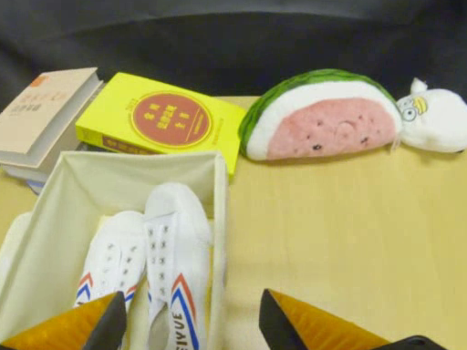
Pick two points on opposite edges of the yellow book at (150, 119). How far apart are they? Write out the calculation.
True size ≈ 25.3 cm
Edges: (89, 105), (239, 139)
Size in the image = √((239 − 89)² + (139 − 105)²) = 154 px
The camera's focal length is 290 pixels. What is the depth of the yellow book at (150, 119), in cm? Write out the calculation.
Distance = focal length × true size ÷ size in the image = 290 × 25.3 ÷ 154 = 47.6 cm
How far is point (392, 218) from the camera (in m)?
0.370
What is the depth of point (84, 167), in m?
0.314
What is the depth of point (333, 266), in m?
0.333
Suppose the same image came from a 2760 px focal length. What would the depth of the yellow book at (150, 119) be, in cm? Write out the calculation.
Distance = focal length × true size ÷ size in the image = 2760 × 25.3 ÷ 154 = 453.4 cm
